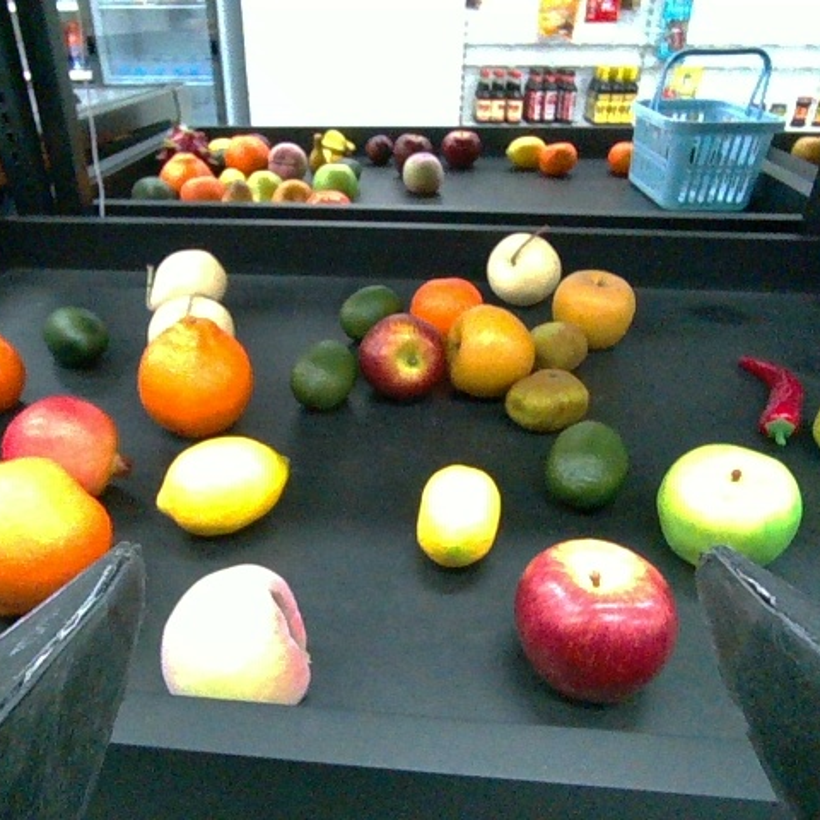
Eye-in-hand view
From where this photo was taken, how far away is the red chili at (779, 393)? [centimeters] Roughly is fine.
It's 63 cm away.
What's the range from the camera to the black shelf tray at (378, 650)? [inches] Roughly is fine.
Roughly 16 in.
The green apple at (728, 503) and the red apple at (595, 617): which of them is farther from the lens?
The green apple is the farther one.
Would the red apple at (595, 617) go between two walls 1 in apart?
No
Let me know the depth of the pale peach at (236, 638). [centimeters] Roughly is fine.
That's 33 cm.
